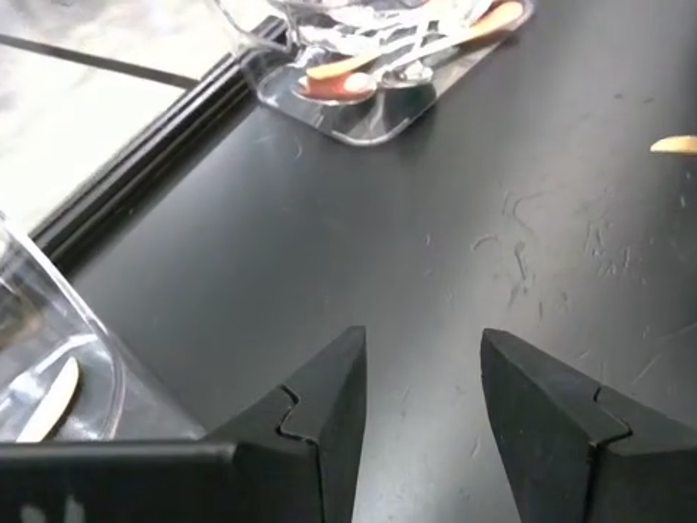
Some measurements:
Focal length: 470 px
Which has the lower depth value, point (597,218) or point (283,41)? Answer in a sentence.
Answer:
The nearer one is point (597,218).
Does point (609,350) or point (385,86) sit farther from the camera? Answer in a sentence.
Answer:
I think point (385,86).
Is point (32,127) further back in the scene than point (591,96)? Yes or no?
Answer:
yes
0.6 metres — is point (477,186) closer than that to the camera? Yes or no?
Answer:
yes
